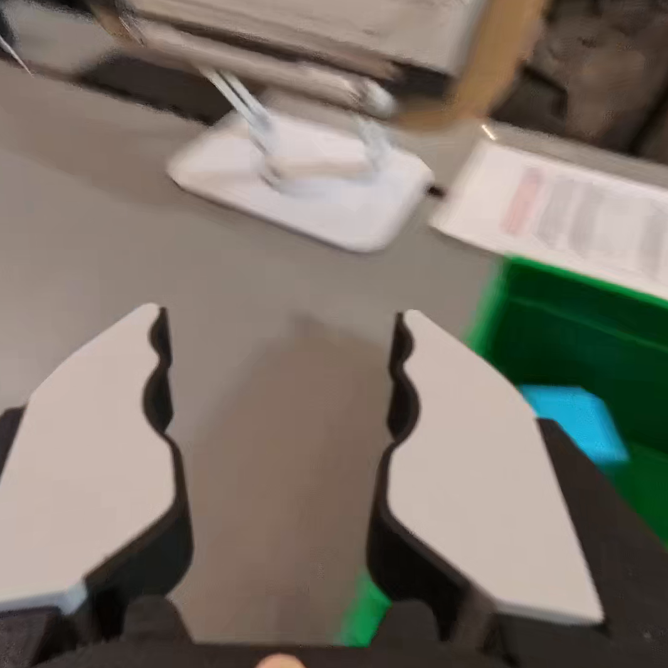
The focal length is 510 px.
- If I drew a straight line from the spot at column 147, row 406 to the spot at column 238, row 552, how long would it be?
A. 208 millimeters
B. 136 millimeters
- A
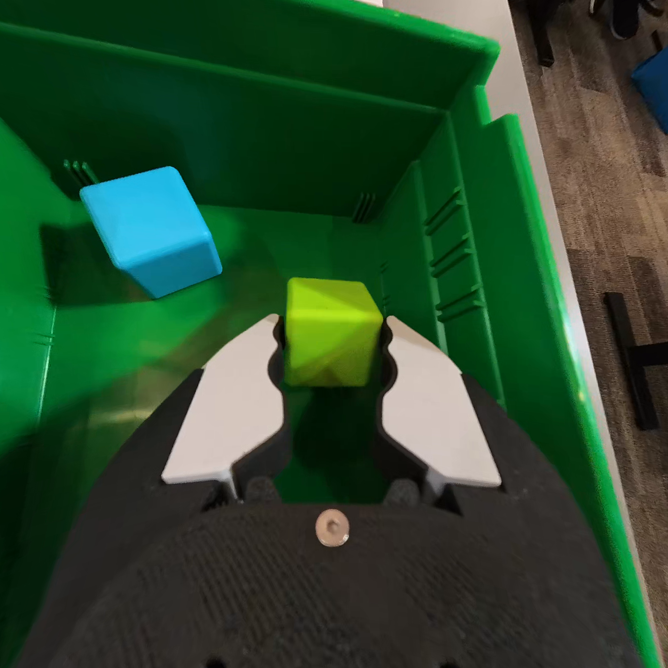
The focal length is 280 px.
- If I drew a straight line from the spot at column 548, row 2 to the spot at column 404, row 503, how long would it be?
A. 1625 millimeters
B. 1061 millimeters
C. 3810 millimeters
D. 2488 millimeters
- D
